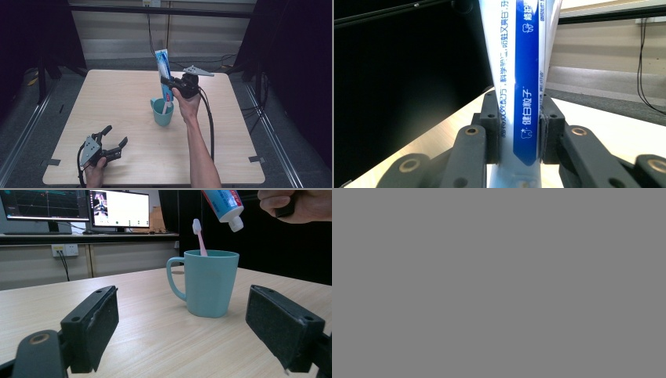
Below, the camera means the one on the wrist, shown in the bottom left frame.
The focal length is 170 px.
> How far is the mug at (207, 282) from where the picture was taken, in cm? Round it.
25 cm.
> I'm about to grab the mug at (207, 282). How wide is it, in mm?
107 mm.
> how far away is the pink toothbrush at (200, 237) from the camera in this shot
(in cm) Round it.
32 cm.
